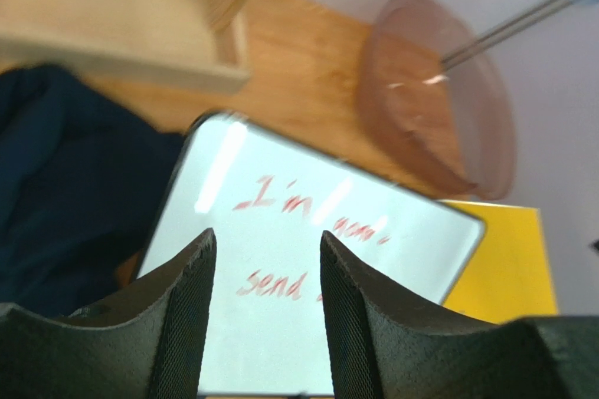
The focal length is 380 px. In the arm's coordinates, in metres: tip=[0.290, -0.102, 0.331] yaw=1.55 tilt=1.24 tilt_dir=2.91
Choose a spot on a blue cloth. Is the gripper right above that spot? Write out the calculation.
Blue cloth: pixel (29, 178)
Going straight down, the gripper lands at: (110, 282)
Gap right in the image ≈ -0.093 m
Gap up in the image ≈ 0.082 m
Image right, in the arm's axes = (cos(yaw), sin(yaw)) = (cos(1.55), sin(1.55)) = (0.021, 1.000)
Image up, in the arm's axes = (-sin(yaw), cos(yaw)) = (-1.000, 0.021)
Move = gap right × image right + gap up × image up = -0.093 × (0.021, 1.000) + 0.082 × (-1.000, 0.021) = (-0.084, -0.091) m
Target = tip + move = (0.290, -0.102) + (-0.084, -0.091) = (0.206, -0.193) m
Length of the move = √((-0.084)² + (-0.091)²) = 0.124 m
Lined up (within 0.02 m)? 0.124 ≥ 0.02, so no
